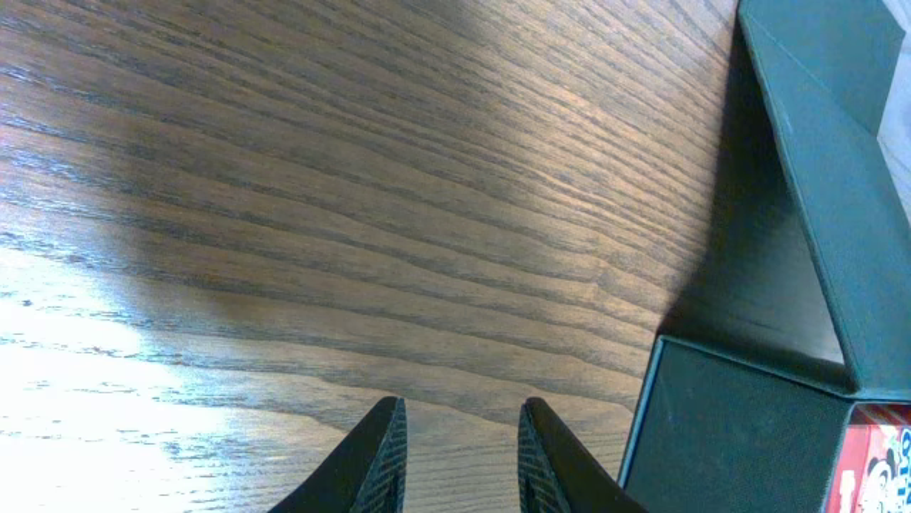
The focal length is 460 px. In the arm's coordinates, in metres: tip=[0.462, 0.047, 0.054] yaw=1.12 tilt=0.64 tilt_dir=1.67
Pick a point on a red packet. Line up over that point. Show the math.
Red packet: at (871, 483)
Where the gripper would land: (350, 338)
Offset right in the picture ≈ 0.188 m
Offset up in the picture ≈ -0.070 m
Picture right, in the arm's axes = (cos(yaw), sin(yaw)) = (cos(1.12), sin(1.12)) = (0.436, 0.900)
Picture up, in the arm's axes = (-sin(yaw), cos(yaw)) = (-0.900, 0.436)
Move = offset right × picture right + offset up × picture up = 0.188 × (0.436, 0.900) + (-0.070) × (-0.900, 0.436) = (0.145, 0.139) m
Goal = tip + move = (0.462, 0.047) + (0.145, 0.139) = (0.607, 0.186) m
Distance to move = √(0.145² + 0.139²) = 0.201 m
Lined up to begin with (within 0.02 m)? 0.201 ≥ 0.02, so no
